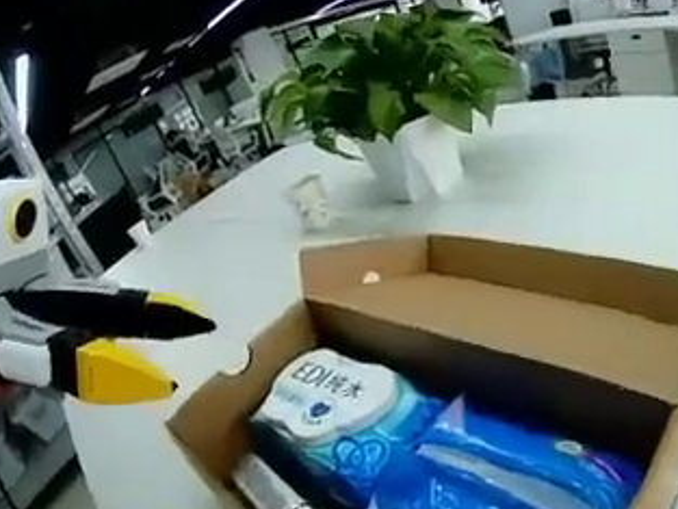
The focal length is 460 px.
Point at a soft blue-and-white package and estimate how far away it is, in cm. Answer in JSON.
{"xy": [349, 419], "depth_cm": 27.1}
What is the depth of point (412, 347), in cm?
29.4
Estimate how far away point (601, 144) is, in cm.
66.5
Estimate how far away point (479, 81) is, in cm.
59.0
